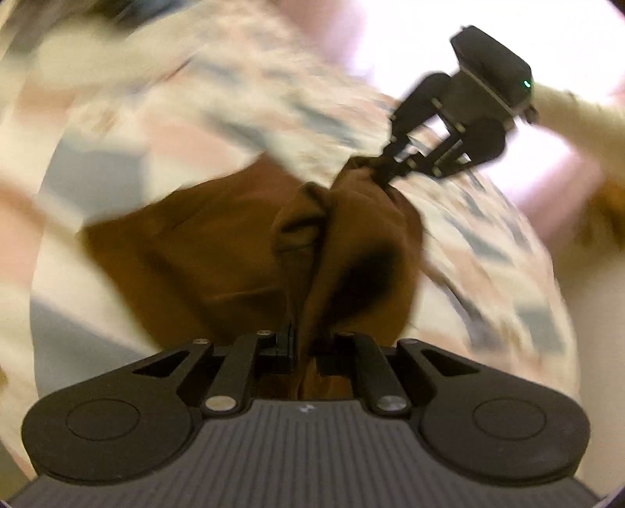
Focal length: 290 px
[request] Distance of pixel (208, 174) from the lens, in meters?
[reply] Estimated at 0.311m.
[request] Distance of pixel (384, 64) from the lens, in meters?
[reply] Estimated at 1.509m.
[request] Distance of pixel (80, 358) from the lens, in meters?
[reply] Estimated at 0.139m.
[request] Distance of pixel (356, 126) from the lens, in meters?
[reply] Estimated at 0.649m.
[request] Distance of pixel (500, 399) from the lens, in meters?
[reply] Estimated at 0.052m.
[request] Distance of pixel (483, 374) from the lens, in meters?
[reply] Estimated at 0.064m.
